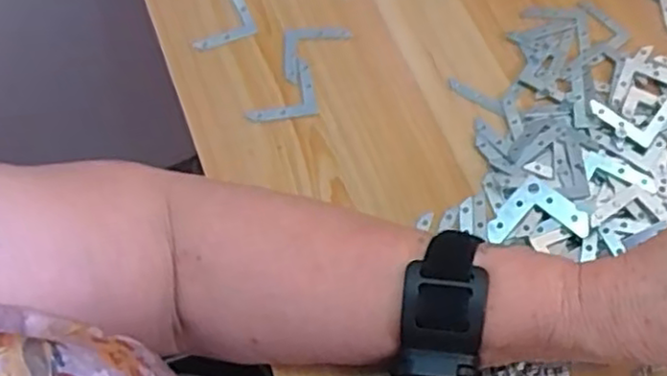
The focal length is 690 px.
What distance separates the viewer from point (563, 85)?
1.380ft

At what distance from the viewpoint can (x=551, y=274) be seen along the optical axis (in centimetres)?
28.0

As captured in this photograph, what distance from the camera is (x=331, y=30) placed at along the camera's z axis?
0.450 m

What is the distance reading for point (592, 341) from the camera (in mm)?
269

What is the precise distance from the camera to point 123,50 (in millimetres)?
888

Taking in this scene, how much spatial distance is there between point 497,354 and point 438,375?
0.097 feet

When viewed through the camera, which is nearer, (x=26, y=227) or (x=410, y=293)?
(x=26, y=227)

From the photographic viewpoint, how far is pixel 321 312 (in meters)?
0.302

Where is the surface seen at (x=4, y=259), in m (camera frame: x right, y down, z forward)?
(-0.110, 0.025, 0.250)

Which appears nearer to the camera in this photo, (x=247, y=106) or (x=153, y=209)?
(x=153, y=209)

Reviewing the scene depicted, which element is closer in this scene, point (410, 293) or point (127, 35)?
point (410, 293)

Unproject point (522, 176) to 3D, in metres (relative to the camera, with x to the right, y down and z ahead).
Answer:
(0.108, -0.007, 0.384)

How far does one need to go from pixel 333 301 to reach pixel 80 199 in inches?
4.30

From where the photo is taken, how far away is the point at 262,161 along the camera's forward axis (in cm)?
41.0

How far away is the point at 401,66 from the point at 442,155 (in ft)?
0.226

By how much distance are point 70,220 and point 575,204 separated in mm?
249

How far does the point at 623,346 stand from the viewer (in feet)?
0.863

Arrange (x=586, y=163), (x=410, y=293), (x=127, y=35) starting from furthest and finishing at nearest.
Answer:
1. (x=127, y=35)
2. (x=586, y=163)
3. (x=410, y=293)

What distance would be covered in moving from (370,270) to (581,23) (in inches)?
9.92

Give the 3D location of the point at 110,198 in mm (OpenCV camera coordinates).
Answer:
(-91, 5, 301)

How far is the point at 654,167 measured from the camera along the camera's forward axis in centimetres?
38.2

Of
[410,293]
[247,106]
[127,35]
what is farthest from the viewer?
[127,35]

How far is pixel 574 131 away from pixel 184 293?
23.9cm
